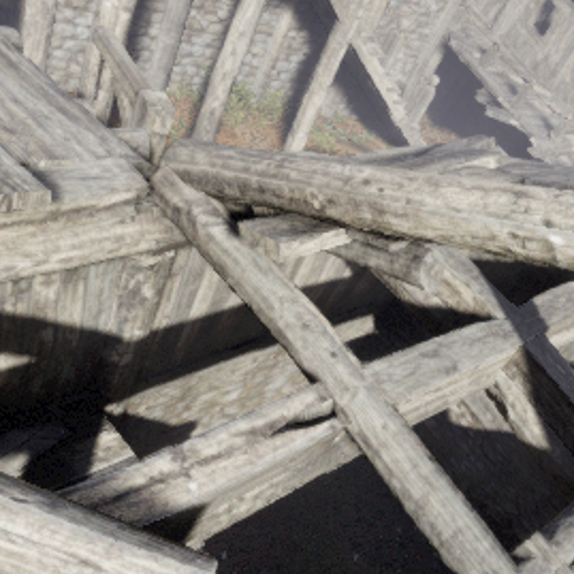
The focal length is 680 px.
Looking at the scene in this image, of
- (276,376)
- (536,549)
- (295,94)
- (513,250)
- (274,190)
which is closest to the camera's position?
(513,250)

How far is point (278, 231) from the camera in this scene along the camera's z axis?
4.90 meters

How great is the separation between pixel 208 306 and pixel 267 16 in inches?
441

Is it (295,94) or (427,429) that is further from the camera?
(295,94)

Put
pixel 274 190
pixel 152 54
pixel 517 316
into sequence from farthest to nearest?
1. pixel 152 54
2. pixel 517 316
3. pixel 274 190

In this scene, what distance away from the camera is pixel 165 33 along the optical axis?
53.5 feet

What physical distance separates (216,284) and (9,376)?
211 cm

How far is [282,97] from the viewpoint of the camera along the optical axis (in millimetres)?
19138

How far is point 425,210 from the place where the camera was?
428 centimetres

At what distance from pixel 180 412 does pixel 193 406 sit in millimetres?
195

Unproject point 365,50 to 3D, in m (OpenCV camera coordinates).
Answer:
(1.89, -5.05, 16.17)

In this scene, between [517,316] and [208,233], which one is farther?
[517,316]

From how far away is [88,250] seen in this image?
595 centimetres

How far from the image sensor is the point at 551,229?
3662mm

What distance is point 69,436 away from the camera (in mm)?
7260

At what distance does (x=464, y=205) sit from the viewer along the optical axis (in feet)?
13.4

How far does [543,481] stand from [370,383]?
5.86 meters

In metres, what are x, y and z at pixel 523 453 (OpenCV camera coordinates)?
(3.58, 2.51, 9.70)

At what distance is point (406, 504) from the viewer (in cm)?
474

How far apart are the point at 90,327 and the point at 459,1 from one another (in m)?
16.1

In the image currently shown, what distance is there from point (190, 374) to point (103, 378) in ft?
4.59

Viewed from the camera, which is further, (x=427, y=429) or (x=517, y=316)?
(x=427, y=429)

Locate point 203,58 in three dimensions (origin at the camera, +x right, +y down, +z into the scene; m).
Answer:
(-1.62, -4.92, 17.38)
